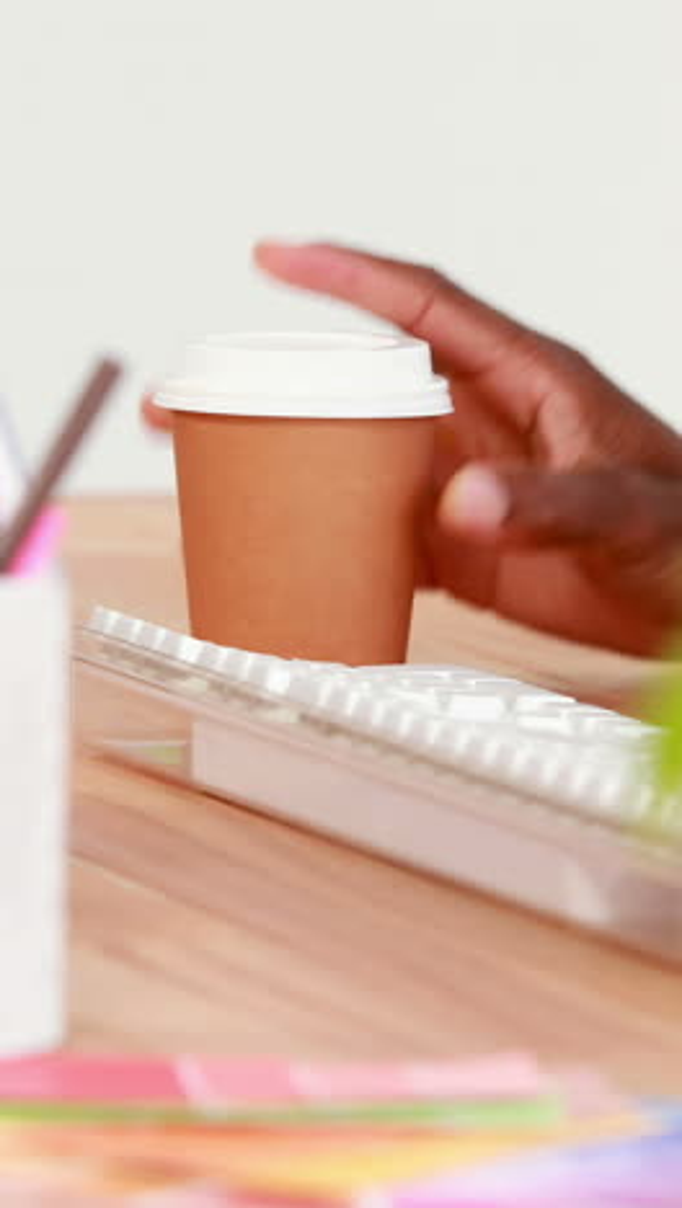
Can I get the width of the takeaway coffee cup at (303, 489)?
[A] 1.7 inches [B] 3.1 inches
B

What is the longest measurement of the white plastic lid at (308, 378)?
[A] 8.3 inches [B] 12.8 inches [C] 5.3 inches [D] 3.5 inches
D

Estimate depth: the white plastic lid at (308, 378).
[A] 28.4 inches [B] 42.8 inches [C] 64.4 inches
B

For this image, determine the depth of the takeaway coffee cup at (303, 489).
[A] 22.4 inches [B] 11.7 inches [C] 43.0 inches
C

